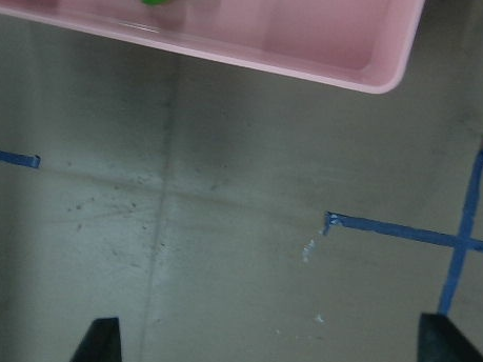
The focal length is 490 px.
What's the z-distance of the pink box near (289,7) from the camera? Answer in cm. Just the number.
38.5
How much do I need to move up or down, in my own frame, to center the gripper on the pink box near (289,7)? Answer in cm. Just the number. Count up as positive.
15.0
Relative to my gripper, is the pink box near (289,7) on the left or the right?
right
